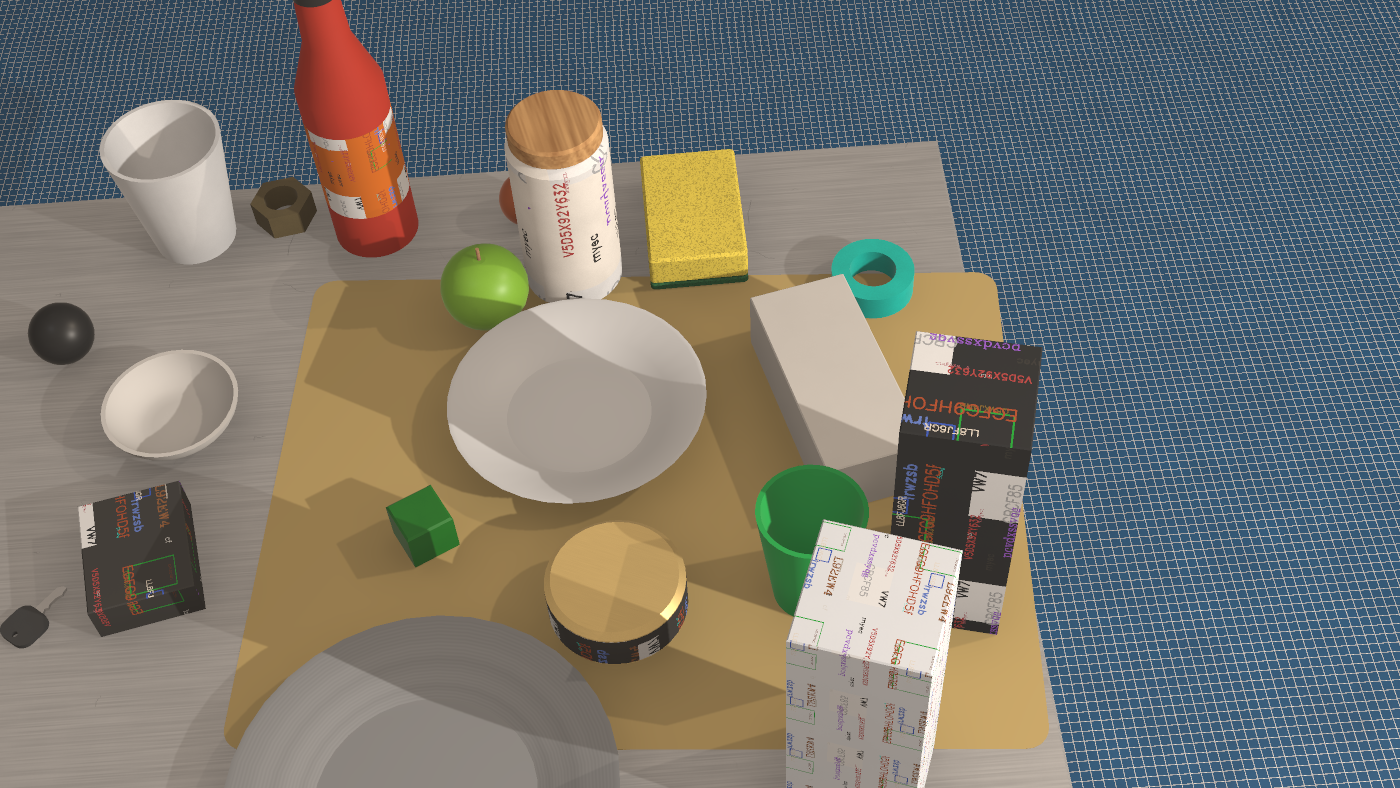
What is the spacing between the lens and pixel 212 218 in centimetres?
121.6

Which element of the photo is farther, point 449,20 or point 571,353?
point 449,20

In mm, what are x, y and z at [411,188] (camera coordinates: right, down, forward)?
(-214, -153, 1283)

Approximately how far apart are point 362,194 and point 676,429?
28.1 centimetres

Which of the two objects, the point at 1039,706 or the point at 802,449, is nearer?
the point at 1039,706

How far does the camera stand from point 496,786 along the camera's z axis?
977 mm

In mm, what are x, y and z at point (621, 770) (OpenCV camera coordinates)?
(-45, 215, 985)

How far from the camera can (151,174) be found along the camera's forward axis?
1.239m

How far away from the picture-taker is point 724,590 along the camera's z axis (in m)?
1.056

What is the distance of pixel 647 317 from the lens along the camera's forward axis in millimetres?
1166

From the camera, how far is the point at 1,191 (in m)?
2.525

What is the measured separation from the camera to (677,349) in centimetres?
115.1

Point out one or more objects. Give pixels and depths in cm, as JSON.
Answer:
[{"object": "cube", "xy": [423, 526], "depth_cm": 105.6}, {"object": "box", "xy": [830, 381], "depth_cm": 109.4}]

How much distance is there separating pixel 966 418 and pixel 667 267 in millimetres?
351

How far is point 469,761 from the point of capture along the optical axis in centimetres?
98.7

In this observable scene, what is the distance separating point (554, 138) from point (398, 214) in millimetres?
179

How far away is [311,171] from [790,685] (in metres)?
1.862
